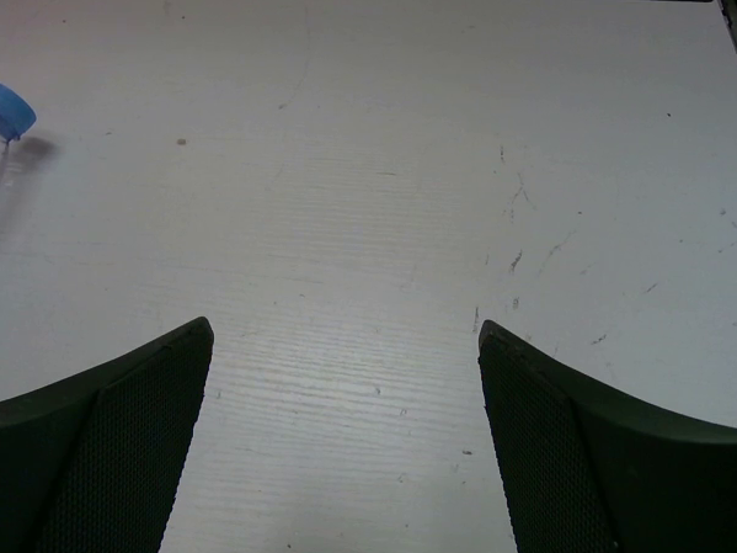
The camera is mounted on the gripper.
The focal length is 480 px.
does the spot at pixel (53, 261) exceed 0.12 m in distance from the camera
yes

